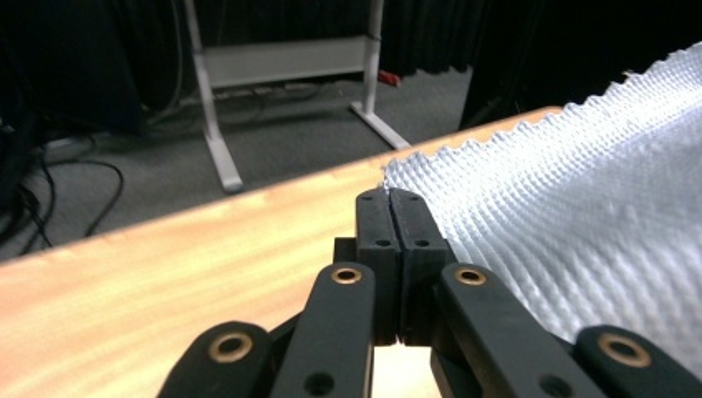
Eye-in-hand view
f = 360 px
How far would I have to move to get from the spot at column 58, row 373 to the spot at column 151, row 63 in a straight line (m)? 1.645
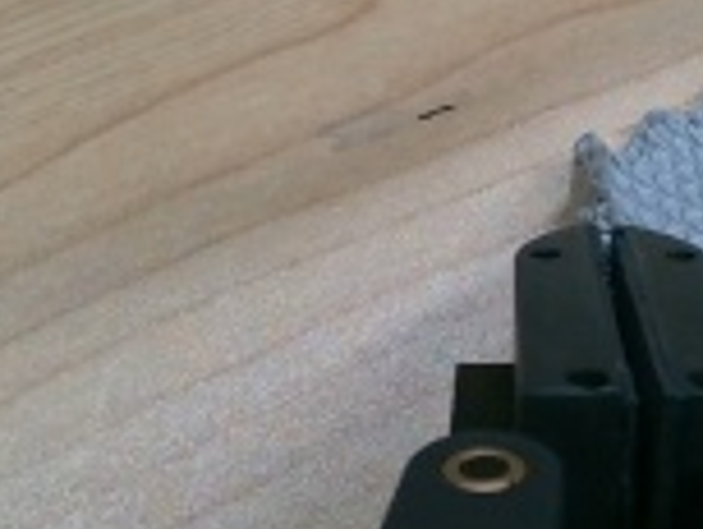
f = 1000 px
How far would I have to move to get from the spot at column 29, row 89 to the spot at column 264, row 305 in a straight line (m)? 0.044
